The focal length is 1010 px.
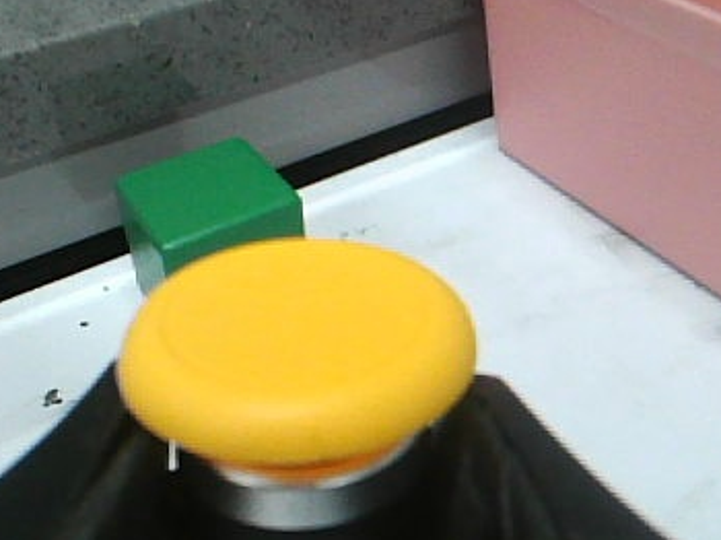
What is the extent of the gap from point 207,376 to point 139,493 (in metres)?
0.013

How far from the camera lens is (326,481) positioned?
9.9cm

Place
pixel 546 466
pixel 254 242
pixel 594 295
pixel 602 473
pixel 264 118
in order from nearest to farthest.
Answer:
pixel 546 466 < pixel 602 473 < pixel 254 242 < pixel 594 295 < pixel 264 118

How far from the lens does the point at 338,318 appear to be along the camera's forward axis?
0.106 metres

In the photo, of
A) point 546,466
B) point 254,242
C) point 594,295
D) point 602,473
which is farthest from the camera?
point 594,295

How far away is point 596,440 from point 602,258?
0.084 metres

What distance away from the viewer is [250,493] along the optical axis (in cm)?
10.0

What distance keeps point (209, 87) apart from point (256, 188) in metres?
0.056

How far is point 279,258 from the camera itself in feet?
0.382

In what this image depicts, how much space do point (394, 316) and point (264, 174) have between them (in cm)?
23.1

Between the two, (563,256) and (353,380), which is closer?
(353,380)

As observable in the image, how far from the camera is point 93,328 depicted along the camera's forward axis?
35.1 cm

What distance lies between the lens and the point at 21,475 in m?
0.090

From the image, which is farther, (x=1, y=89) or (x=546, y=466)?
(x=1, y=89)

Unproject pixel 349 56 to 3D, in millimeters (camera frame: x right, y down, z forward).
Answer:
(-4, -82, 385)

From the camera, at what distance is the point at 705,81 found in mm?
299

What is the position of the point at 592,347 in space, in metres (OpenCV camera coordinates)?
(0.074, 0.024, 0.328)

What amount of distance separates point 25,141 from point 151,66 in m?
0.049

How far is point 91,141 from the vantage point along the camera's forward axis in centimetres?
34.8

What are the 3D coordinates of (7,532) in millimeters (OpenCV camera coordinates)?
(-28, 21, 80)

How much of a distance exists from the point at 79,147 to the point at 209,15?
2.54 inches

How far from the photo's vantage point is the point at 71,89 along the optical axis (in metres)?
0.334

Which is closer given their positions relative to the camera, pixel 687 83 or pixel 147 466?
pixel 147 466
